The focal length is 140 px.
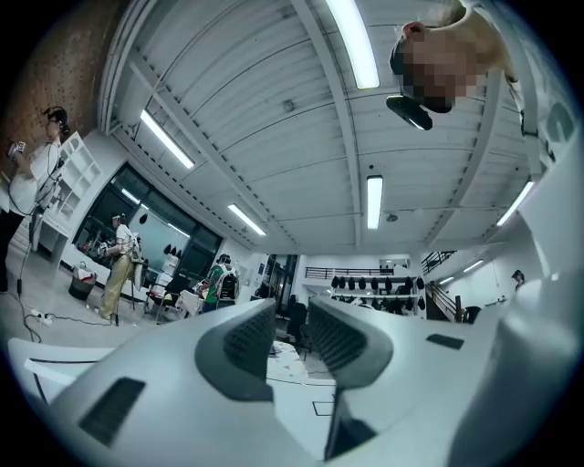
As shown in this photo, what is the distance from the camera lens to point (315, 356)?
7.490 feet

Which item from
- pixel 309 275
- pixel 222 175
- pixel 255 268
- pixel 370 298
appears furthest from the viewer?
pixel 309 275

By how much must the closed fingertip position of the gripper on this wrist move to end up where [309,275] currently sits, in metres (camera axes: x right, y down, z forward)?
(0.719, 1.831, 5.683)

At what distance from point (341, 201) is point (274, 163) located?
1.37m

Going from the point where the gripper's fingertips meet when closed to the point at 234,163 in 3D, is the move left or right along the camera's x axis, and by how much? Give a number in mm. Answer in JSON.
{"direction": "left", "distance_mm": 1010}

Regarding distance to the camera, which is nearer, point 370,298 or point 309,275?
point 370,298

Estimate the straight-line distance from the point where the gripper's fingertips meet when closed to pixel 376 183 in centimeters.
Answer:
190.5

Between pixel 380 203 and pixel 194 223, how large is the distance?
4.48m

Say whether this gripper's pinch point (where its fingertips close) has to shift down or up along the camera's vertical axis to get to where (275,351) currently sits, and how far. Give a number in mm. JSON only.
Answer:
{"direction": "down", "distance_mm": 825}

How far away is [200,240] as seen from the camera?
3.60 metres

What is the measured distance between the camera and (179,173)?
97.44 inches

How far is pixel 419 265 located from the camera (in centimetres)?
280.7

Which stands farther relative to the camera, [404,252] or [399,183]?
[404,252]

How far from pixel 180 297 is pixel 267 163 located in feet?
9.44

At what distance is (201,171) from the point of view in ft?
7.80

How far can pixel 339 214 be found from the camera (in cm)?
280.6

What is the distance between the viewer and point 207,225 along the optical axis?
3.77 meters

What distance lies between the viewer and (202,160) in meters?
2.13

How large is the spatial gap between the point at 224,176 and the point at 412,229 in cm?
414.2

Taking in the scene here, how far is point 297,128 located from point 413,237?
3.64 meters

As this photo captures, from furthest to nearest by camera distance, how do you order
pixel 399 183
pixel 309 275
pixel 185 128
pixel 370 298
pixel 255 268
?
pixel 309 275
pixel 255 268
pixel 370 298
pixel 399 183
pixel 185 128

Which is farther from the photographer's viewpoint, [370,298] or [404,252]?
[404,252]

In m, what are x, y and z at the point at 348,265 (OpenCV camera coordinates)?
(2.424, 1.469, 5.735)

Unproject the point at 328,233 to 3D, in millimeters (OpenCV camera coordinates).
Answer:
(946, 36, 3556)

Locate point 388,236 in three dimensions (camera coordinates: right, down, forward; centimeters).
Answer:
(241.0, 10.4, 308.5)

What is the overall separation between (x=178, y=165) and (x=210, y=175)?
0.83m

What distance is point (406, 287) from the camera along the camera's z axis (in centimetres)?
233.7
